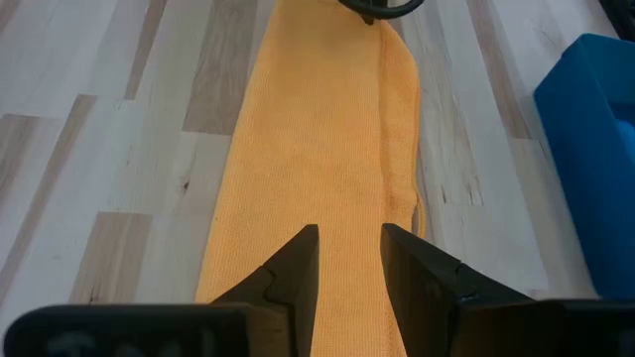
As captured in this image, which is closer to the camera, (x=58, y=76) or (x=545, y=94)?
(x=58, y=76)

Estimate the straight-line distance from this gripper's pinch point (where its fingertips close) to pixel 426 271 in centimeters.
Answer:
4.1

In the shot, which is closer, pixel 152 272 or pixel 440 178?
pixel 152 272

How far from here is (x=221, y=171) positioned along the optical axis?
0.832 ft

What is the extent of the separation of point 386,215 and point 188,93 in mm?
200

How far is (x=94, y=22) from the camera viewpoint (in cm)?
29.6

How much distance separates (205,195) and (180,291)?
6.9cm

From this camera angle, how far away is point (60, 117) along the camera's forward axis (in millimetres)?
250

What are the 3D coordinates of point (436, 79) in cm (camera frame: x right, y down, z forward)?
(12.4, -10.7, 34.0)

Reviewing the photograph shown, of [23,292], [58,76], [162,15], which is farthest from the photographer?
[162,15]

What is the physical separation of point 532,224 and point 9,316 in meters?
0.386

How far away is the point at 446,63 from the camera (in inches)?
13.94

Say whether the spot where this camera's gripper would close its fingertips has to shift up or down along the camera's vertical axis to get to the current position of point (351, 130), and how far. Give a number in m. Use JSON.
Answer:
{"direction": "up", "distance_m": 0.063}

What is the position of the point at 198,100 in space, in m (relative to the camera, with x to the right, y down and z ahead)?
(-0.105, -0.070, 0.279)

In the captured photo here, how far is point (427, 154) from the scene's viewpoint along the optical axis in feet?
0.969

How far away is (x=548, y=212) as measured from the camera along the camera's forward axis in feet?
0.951

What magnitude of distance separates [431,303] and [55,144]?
0.287 meters

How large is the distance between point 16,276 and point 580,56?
18.94 inches

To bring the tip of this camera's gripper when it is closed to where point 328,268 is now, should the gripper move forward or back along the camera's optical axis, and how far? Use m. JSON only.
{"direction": "forward", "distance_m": 0.124}

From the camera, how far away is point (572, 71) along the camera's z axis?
306 mm

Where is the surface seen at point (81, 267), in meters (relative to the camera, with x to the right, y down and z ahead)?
(-0.155, 0.056, 0.207)

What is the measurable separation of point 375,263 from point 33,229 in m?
0.237

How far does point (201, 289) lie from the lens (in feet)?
0.694

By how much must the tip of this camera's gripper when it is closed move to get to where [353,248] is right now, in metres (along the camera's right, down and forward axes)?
(0.015, 0.033, 0.134)

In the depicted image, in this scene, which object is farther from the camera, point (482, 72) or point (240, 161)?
point (482, 72)

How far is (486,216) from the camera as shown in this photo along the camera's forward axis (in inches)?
10.89

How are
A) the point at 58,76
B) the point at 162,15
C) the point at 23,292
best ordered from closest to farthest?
the point at 23,292
the point at 58,76
the point at 162,15
